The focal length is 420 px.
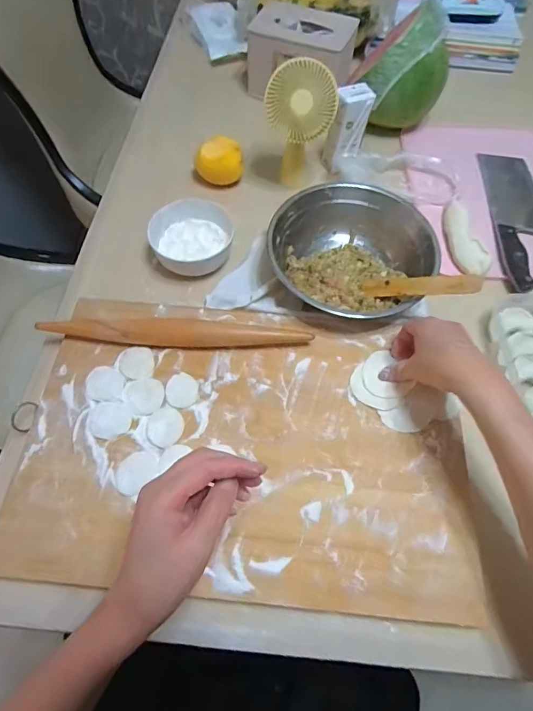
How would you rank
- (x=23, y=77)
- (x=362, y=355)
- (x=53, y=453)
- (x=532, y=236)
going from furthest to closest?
(x=23, y=77) > (x=532, y=236) > (x=362, y=355) > (x=53, y=453)

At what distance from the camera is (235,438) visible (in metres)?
0.449

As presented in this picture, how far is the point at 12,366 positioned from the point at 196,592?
2.180 feet

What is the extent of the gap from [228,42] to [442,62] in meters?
0.425

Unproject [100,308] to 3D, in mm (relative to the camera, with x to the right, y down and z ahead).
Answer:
(-205, -58, 519)

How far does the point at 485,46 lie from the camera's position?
78.8cm

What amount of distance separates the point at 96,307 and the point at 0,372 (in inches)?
17.44

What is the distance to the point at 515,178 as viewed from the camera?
65.5 centimetres

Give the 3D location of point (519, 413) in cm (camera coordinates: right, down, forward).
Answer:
(20.6, 4.7, 34.4)

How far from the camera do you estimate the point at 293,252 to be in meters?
0.570

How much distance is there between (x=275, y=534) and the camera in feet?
1.336

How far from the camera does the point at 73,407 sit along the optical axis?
462 mm

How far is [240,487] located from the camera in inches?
12.64

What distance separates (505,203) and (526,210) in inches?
1.26

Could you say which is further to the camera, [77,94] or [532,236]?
[77,94]

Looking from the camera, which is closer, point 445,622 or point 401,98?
point 445,622

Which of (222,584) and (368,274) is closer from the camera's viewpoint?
(222,584)

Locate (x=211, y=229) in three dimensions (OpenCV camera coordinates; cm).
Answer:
(-7.8, -17.8, 59.8)

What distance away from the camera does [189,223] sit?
0.584 metres

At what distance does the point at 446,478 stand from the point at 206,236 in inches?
17.04

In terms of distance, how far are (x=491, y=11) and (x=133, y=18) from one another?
0.857m

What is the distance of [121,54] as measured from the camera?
1160 mm

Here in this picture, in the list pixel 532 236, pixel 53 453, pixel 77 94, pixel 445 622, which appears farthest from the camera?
pixel 77 94
